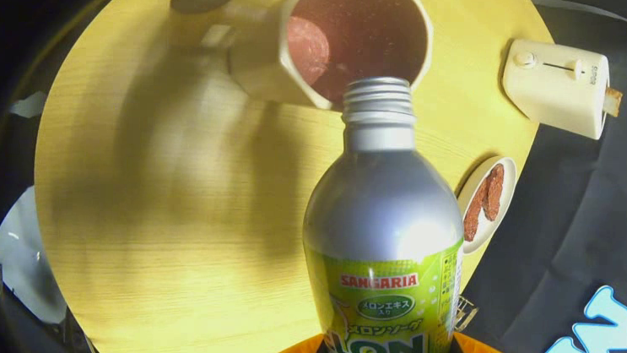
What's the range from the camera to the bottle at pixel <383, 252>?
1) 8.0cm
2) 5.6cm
1
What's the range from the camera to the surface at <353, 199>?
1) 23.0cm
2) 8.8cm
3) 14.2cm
2
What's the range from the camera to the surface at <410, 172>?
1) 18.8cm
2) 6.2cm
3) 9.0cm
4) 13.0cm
3
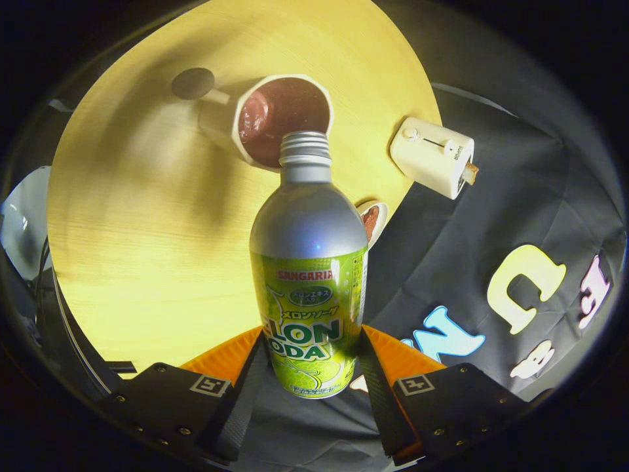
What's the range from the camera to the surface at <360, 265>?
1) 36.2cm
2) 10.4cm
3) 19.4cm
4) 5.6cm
2
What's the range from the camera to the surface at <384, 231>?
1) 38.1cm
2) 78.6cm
2
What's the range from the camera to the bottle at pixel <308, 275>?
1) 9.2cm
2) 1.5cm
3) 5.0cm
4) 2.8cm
1
